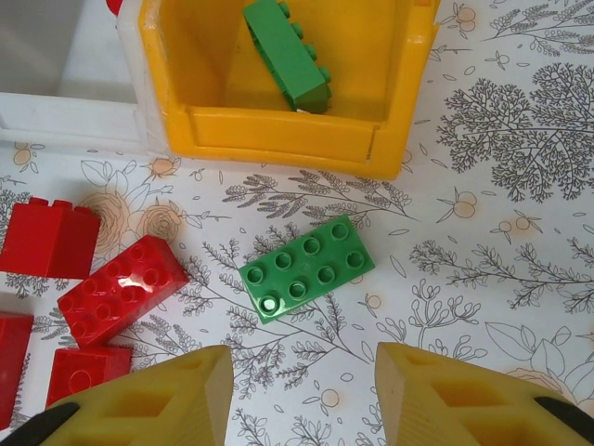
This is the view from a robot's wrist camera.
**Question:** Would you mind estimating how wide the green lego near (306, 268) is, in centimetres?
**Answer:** Around 3.1 centimetres

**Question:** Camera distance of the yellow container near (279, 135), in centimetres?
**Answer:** Around 17.6 centimetres

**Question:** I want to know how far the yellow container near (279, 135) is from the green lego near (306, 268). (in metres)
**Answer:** Around 0.067 metres

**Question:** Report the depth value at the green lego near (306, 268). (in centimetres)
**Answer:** Around 18.2 centimetres

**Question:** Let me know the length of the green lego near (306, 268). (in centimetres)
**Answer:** Around 6.3 centimetres

